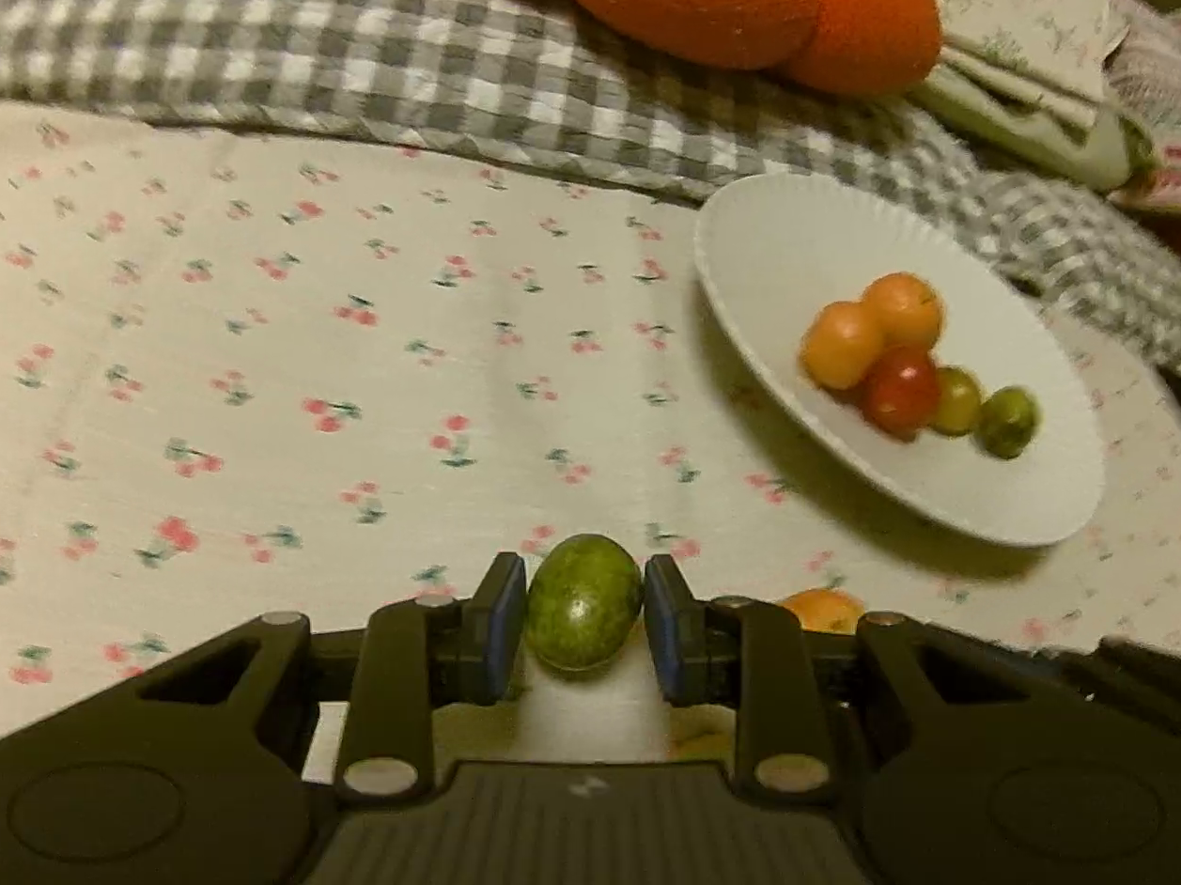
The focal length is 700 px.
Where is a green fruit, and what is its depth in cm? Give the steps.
Location: (586, 586)
Edges: (549, 666), (614, 542)
Apparent size = sqrt((614 - 549)^2 + (666 - 542)^2) = 140 px
True size: about 3.2 cm
Depth = focal length * true size / apparent size = 700 * 3.2 / 140 = 16.0 cm
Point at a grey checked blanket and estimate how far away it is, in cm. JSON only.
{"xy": [300, 6], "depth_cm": 28.4}
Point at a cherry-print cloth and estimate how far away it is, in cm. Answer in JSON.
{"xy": [163, 387], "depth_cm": 19.7}
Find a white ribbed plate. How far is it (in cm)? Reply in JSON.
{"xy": [780, 242], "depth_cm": 30.7}
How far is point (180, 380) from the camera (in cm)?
20.1
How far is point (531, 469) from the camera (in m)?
0.215
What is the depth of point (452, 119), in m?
0.303
